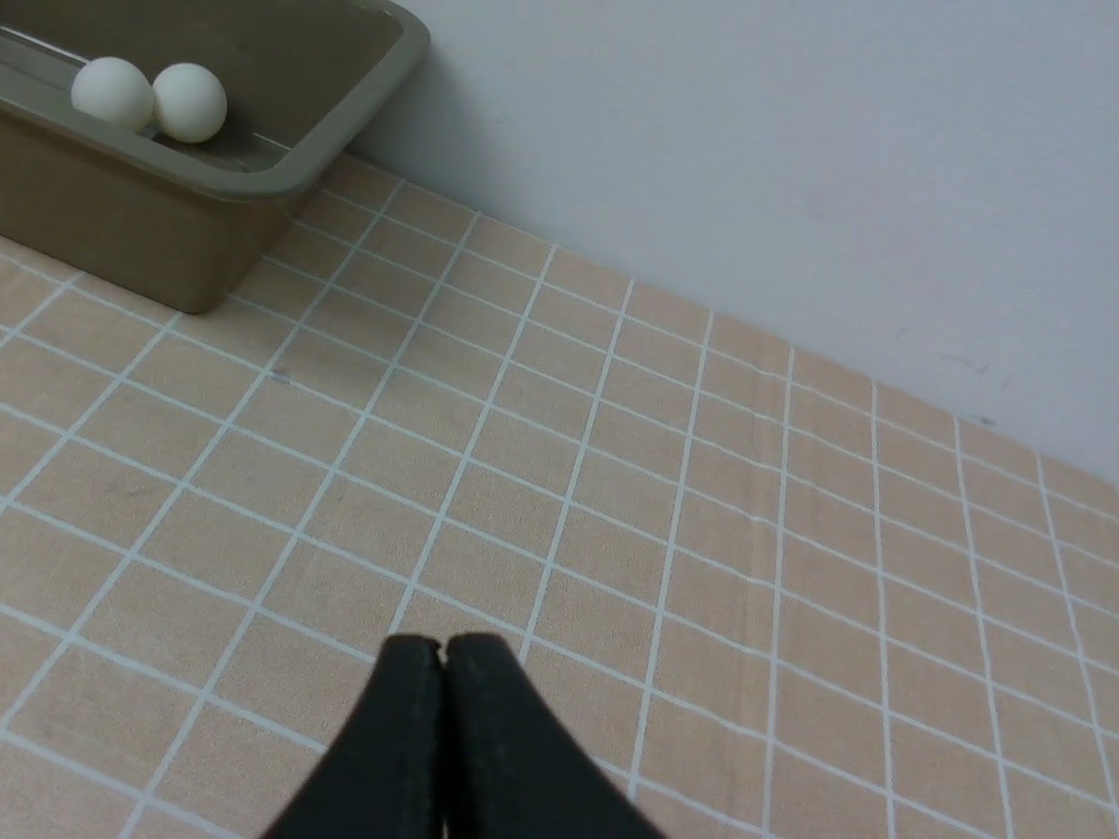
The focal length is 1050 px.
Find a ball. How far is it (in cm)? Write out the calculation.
Location: (185, 85)
Edges: (186, 64), (195, 142)
Size in pixels = sqrt((195 - 186)^2 + (142 - 64)^2) = 79 px
Physical size ≈ 4.0 cm
Depth = focal length * physical size / size in pixels = 1050 * 4.0 / 79 = 53.2 cm
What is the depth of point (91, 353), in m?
0.447
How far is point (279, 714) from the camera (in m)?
0.350
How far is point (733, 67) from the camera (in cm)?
53.1
